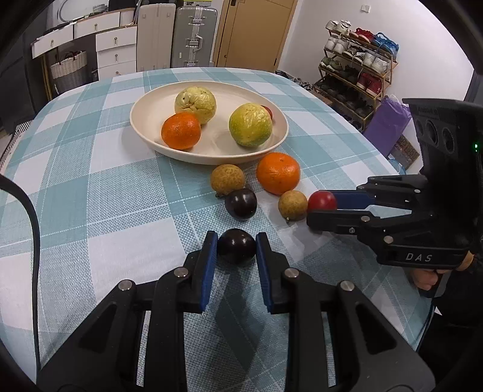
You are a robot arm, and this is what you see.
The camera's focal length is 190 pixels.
If an outpainting tool extended the scene outward past the red tomato @ x=321, y=199, away from the dark round fruit @ x=240, y=202, which border would grow, right or left? Right
If a person looks straight into the lens, is the red tomato @ x=321, y=199 on their left side relative to the yellowish-brown fruit @ x=227, y=178? Yes
